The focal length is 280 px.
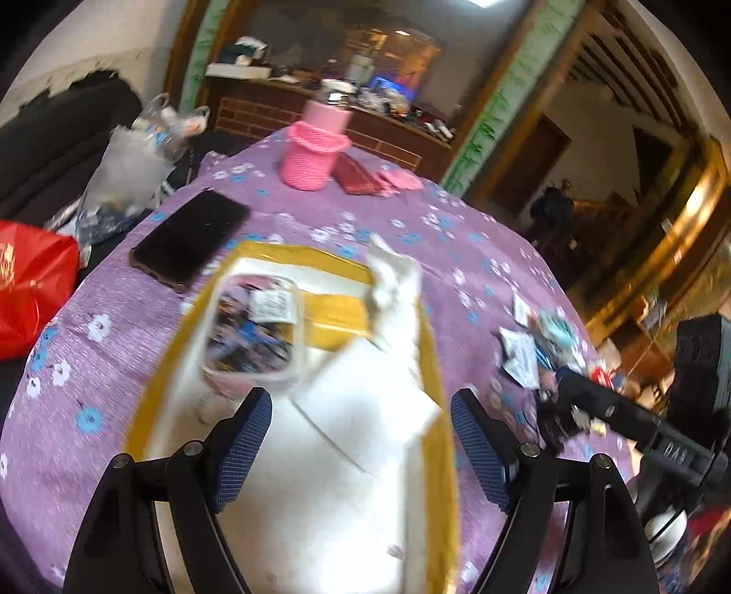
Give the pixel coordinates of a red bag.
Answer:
(32, 293)

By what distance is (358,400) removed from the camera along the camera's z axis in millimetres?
183

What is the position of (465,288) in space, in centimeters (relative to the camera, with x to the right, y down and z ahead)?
(15.8, -4.1, 40.3)

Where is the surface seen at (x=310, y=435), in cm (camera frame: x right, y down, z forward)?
(-3.5, 8.4, 18.1)

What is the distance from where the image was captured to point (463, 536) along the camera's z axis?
0.162 m

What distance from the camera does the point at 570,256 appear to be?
2.652 metres

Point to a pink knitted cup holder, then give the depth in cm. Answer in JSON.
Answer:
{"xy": [313, 156], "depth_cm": 36.7}

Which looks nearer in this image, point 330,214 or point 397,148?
point 330,214

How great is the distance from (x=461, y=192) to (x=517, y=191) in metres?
3.812

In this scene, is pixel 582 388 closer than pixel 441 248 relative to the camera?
Yes

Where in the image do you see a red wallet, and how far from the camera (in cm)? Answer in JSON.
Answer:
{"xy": [359, 181], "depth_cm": 47.4}

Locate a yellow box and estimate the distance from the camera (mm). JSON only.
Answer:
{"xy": [437, 439], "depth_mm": 178}

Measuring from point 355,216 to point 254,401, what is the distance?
372mm

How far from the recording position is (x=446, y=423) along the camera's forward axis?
179 millimetres

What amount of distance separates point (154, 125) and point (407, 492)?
1257 millimetres

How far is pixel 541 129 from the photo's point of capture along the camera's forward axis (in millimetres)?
3195

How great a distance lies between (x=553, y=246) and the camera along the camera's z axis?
109.02 inches

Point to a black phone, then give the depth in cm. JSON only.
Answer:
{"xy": [190, 238], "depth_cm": 24.0}

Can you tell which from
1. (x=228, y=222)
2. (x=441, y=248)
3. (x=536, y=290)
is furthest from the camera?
(x=536, y=290)

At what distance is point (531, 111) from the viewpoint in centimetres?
88.7

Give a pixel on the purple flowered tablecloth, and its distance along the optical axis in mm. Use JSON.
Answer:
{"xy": [457, 238], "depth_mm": 532}

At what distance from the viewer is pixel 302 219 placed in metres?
0.357

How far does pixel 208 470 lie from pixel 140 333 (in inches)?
6.85
